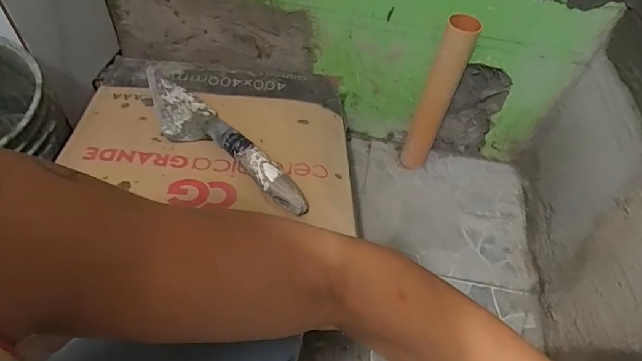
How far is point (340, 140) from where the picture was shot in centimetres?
62.0

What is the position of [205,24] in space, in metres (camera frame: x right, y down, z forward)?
(-0.238, -0.322, 0.833)

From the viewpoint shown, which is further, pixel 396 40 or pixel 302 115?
pixel 396 40

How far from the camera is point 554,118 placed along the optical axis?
0.830 m

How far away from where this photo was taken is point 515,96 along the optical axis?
82.0 cm

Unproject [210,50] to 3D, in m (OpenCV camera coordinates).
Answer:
(-0.240, -0.281, 0.873)

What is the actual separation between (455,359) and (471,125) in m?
0.706

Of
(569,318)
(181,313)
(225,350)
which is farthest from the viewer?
(569,318)

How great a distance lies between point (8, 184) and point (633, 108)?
2.464 feet

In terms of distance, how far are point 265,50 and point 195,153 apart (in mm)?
363

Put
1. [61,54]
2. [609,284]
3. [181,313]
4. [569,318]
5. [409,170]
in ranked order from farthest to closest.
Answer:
[409,170] > [61,54] > [569,318] > [609,284] > [181,313]

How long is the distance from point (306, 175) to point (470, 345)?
0.338 m

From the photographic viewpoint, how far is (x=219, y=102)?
65.2 centimetres

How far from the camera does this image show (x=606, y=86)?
2.224 feet

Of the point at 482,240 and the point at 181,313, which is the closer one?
the point at 181,313

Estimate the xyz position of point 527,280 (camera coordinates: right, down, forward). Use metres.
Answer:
(0.394, 0.191, 0.772)

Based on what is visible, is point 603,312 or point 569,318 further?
point 569,318

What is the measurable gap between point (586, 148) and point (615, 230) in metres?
0.186

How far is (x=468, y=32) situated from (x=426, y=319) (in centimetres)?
53.7

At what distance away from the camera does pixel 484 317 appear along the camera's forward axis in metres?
0.297

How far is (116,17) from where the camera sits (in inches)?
33.53

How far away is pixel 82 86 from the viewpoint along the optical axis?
0.801 metres

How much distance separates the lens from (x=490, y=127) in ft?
2.901
